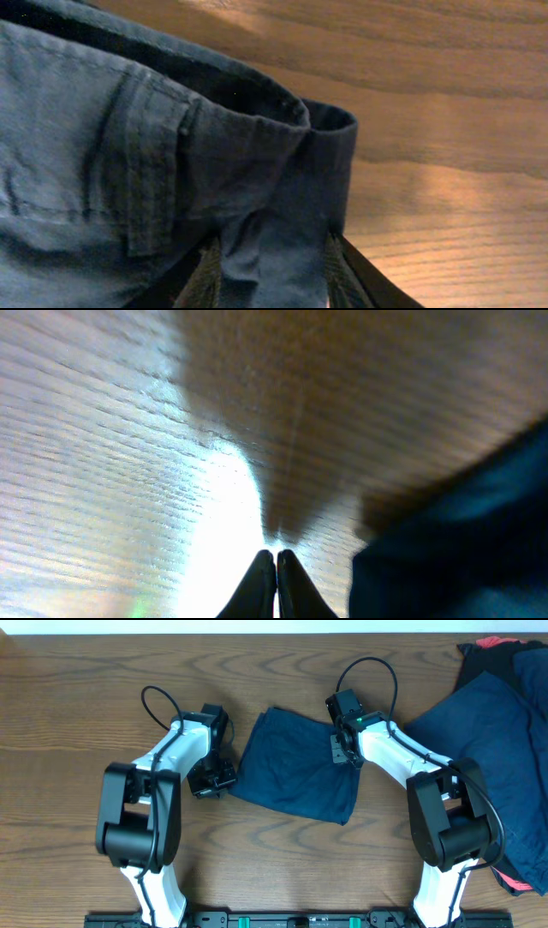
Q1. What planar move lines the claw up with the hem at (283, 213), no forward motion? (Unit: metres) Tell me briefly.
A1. 0.004 meters right and 0.010 meters up to line up with the hem at (283, 213).

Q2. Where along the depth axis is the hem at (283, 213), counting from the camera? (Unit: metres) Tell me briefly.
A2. That's 0.098 meters.

